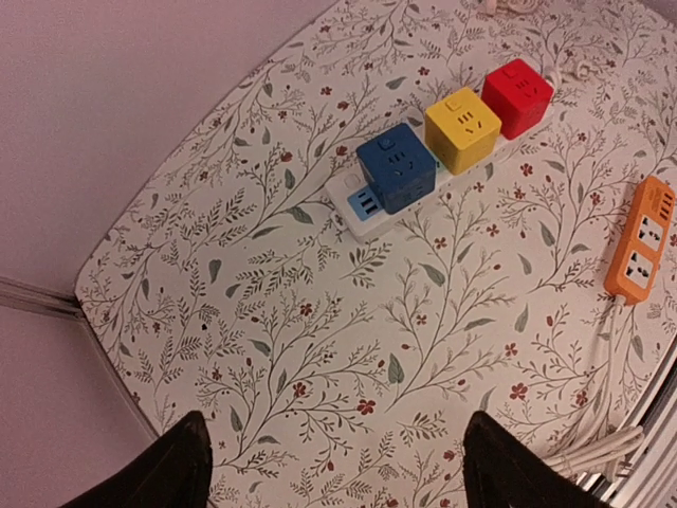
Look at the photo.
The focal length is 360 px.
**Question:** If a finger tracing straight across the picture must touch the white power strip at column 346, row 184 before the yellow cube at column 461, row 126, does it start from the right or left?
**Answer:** left

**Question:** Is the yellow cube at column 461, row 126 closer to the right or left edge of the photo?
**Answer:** right

